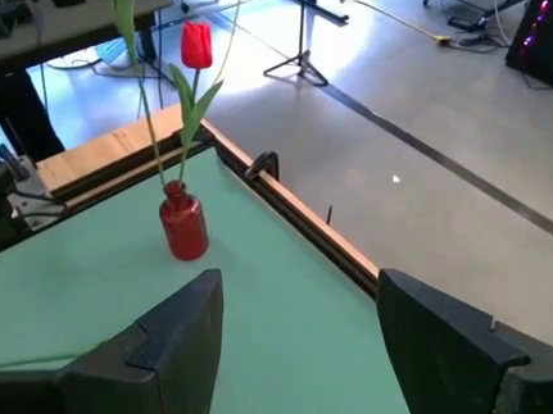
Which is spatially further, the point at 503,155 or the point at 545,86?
the point at 545,86

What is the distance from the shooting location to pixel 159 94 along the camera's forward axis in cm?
249.1

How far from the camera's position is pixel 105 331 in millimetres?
543

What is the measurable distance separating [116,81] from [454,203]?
2.08 metres

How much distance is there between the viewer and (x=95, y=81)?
2.59 m

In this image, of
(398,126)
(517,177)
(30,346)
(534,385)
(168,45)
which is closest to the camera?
(534,385)

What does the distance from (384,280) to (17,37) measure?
0.96 metres

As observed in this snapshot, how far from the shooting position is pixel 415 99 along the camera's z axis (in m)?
2.47

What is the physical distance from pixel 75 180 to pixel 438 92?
2317mm

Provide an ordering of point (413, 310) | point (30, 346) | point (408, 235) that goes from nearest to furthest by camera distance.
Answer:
point (413, 310) → point (30, 346) → point (408, 235)

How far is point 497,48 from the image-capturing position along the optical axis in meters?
2.90

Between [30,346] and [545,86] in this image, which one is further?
[545,86]

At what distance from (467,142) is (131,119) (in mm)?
1819

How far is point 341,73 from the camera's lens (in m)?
2.67

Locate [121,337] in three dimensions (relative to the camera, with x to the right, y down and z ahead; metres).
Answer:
(-0.025, 0.021, 0.066)

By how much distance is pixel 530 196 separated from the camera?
1928 mm

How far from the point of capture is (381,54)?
111.52 inches

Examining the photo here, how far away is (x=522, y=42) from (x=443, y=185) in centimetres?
134.3

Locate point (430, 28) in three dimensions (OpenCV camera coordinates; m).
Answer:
(1.130, -1.310, 3.086)

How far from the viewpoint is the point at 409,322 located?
0.285 feet

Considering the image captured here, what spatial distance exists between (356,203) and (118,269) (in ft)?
4.69

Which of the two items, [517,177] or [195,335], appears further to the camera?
[517,177]

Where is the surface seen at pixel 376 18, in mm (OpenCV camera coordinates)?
(765, -1443, 3214)
